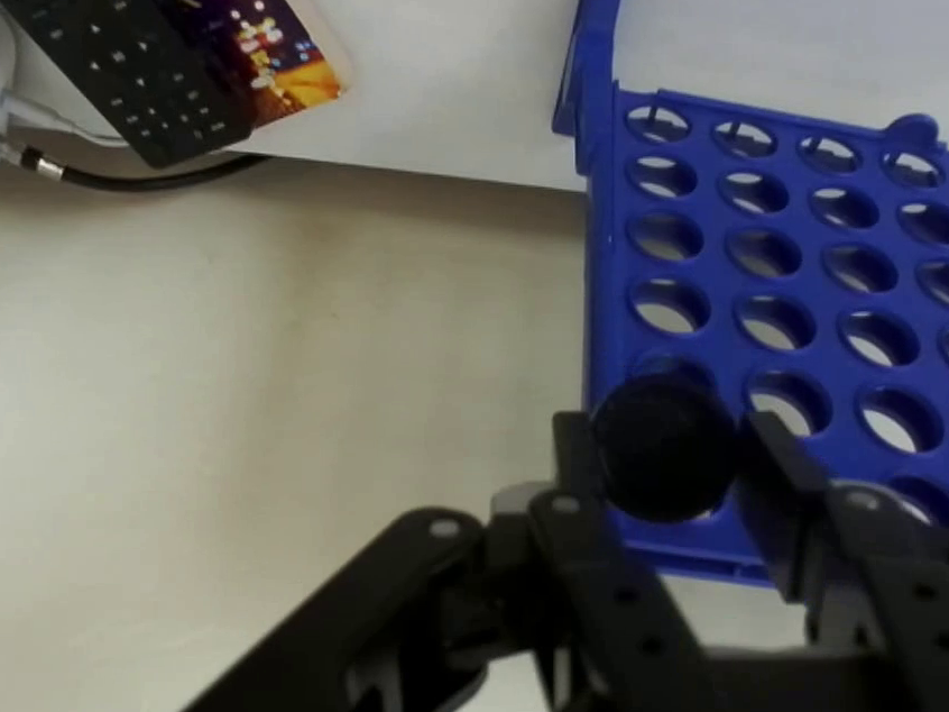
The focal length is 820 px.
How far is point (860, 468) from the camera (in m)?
0.212
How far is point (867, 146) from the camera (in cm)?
30.1
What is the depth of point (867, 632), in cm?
9.7
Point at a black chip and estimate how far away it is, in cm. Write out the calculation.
Location: (664, 448)
Edge pixels: (653, 373), (688, 519)
Span in pixels = √((688 - 653)² + (519 - 373)²) = 150 px
Actual span ≈ 2.9 cm
Distance = focal length × actual span / span in pixels = 820 × 2.9 / 150 = 15.9 cm
